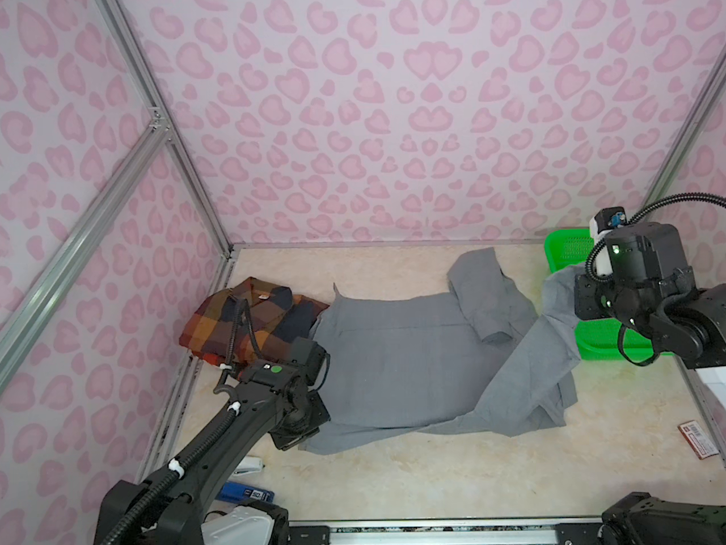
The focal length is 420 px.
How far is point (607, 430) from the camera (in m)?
0.884
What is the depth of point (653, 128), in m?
0.997
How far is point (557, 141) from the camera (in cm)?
102.2
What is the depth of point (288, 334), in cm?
94.9
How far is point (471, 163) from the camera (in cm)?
107.0
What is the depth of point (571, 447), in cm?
86.8
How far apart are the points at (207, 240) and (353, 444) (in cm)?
72.5
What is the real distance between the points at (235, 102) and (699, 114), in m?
1.025
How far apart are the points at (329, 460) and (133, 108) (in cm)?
82.9
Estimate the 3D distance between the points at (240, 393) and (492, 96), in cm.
78.9
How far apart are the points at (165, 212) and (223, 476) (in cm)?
72.3
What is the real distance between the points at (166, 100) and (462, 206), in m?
0.746
